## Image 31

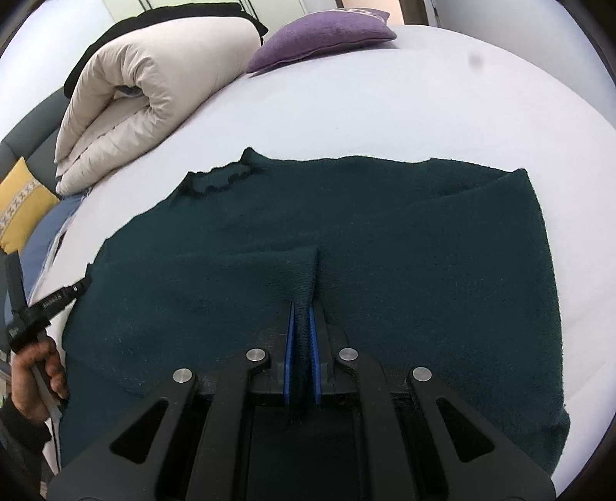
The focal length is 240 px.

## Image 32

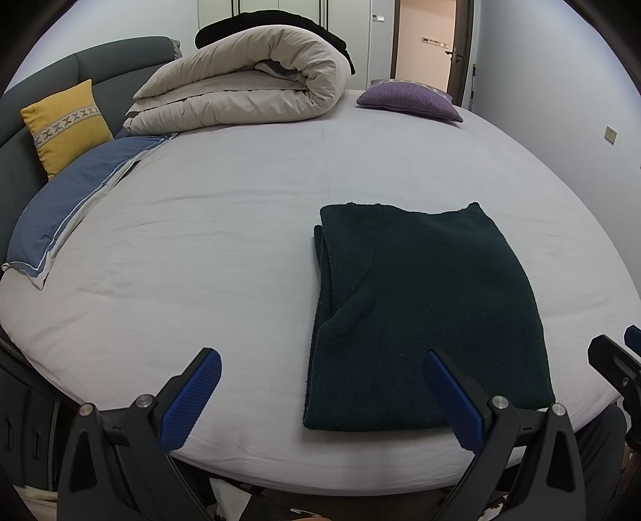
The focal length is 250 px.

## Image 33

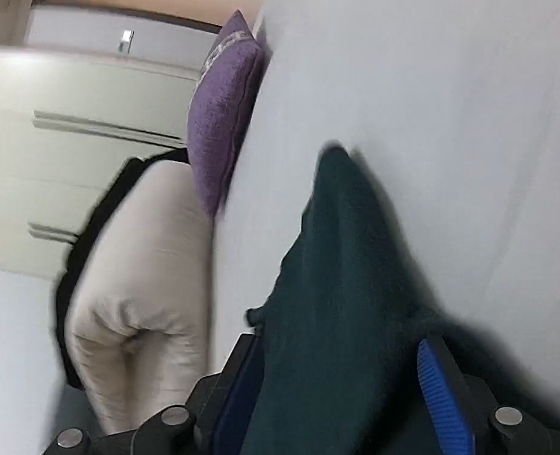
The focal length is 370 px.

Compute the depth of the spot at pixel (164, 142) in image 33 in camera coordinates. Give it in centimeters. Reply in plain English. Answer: Estimated at 252.3 cm.
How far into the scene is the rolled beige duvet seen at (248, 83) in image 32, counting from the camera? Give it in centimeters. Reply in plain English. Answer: Estimated at 61.4 cm.
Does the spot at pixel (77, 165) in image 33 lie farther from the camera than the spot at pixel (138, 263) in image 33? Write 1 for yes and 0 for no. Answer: 1
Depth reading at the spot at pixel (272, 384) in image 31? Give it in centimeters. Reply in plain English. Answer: Close to 6.9 cm.
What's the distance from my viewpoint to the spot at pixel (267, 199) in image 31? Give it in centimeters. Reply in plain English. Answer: Roughly 18.9 cm.
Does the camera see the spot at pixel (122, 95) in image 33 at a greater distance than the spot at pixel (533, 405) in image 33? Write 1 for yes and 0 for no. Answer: 1
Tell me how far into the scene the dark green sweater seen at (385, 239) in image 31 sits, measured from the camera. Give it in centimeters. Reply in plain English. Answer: 13.3 cm or so.
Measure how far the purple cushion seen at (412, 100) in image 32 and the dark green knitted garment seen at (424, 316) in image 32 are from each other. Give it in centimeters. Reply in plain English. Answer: Around 94.2 cm.
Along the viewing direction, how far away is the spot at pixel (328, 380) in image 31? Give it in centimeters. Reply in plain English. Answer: Estimated at 7.0 cm.
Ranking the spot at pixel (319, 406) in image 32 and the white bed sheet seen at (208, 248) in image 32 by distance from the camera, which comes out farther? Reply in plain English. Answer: The white bed sheet seen at (208, 248) in image 32, it's more distant.
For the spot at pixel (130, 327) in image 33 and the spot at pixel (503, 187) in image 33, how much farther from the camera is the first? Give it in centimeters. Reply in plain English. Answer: Depth difference is 62.9 cm.
